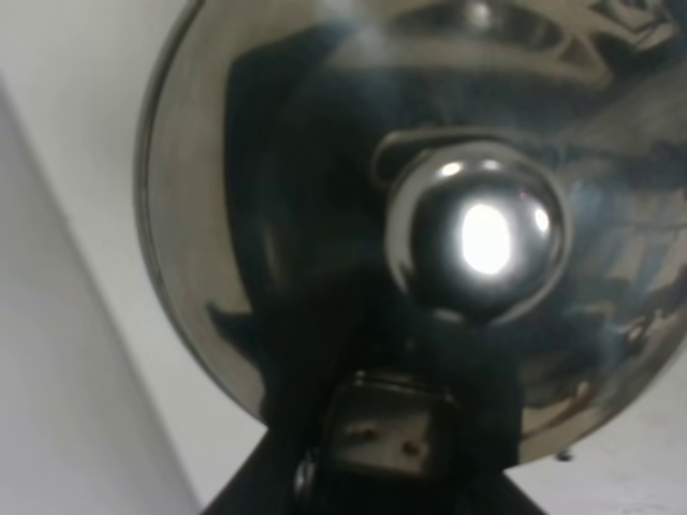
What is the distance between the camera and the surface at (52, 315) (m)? 0.356
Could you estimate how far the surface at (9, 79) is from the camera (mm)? 290
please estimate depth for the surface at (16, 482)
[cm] 33.8
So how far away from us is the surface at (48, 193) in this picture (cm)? 31.4
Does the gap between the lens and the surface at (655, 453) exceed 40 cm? no
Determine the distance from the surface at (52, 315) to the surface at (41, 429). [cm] 6.1
